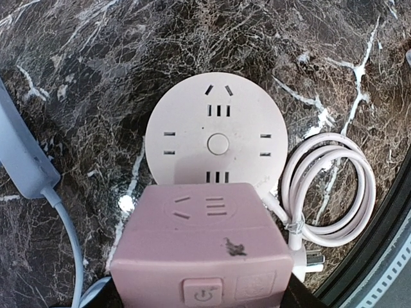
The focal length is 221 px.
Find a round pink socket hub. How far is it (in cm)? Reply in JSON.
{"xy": [217, 137], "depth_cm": 14.6}
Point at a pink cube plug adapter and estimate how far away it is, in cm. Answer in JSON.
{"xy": [202, 246], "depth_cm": 6.5}
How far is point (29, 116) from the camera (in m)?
0.174
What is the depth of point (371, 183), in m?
0.165
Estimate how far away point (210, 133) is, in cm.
14.7
